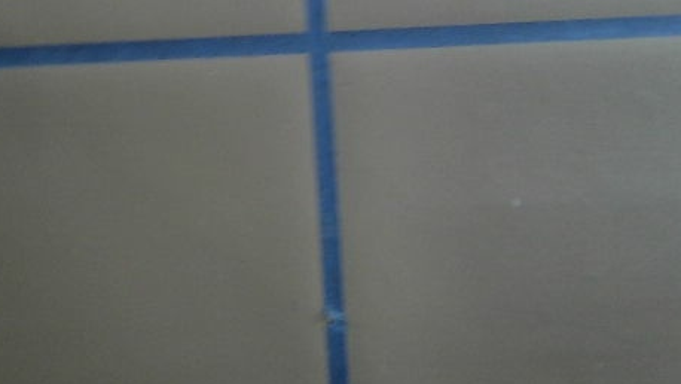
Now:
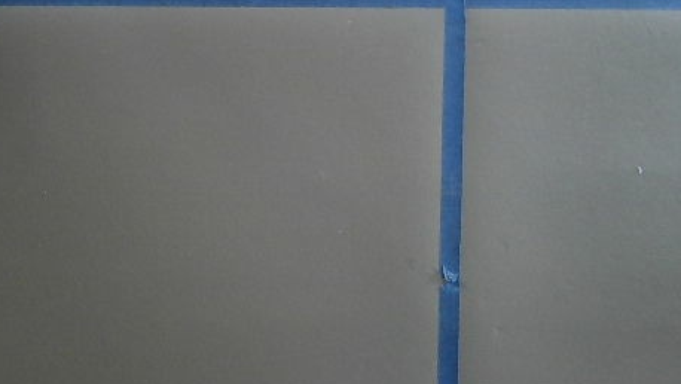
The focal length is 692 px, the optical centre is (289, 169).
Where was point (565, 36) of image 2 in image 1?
[431, 73]
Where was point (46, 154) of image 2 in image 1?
out of view
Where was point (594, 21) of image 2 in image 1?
[458, 57]
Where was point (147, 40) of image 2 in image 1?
[14, 103]
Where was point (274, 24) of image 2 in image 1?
[139, 79]
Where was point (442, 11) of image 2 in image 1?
[305, 56]
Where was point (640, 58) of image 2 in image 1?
[507, 91]
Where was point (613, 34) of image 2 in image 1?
[478, 69]
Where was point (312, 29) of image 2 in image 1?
[178, 81]
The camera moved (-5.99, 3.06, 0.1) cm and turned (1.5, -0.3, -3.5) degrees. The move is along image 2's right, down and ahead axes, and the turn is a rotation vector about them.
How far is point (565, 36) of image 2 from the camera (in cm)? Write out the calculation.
Match in image 1: (431, 73)
Lens distortion: small
Corrected for the turn = (431, 73) rotated by (-1.5, 0.3, 3.5) degrees = (439, 100)
Shift in x = 439 - 565 = -126 px
Pixels from centre = 439 - 289 = 150 px
Depth = (focal length * move right - pixels from centre * move ahead) / shift = (692 * (-5.99) - 150 * 0.1) / (-126) = (-4145.08 - 15) / (-126) = -4160.08 / (-126) = 33.0 cm
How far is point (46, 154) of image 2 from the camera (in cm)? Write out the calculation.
Match in image 1: out of view, so can't triangulate
Depth by eye ≈ 33.2 cm
